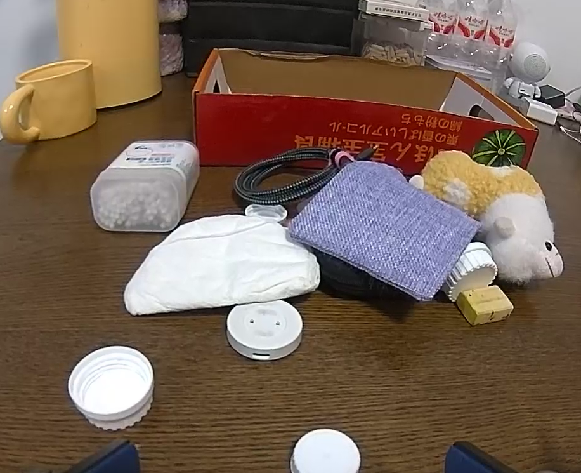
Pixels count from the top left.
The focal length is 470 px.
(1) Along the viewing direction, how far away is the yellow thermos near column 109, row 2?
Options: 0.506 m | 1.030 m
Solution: 0.506 m
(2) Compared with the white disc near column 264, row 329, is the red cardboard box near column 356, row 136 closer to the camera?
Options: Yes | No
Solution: No
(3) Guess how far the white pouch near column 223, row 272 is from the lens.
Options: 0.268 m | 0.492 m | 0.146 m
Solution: 0.268 m
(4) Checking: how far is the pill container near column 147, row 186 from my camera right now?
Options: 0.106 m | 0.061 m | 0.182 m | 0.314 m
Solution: 0.314 m
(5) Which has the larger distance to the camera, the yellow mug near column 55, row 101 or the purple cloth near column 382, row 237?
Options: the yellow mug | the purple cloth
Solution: the yellow mug
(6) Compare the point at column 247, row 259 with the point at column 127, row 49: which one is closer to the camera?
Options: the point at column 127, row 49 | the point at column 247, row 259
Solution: the point at column 247, row 259
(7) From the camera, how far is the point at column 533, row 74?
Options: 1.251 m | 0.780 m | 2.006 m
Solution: 0.780 m
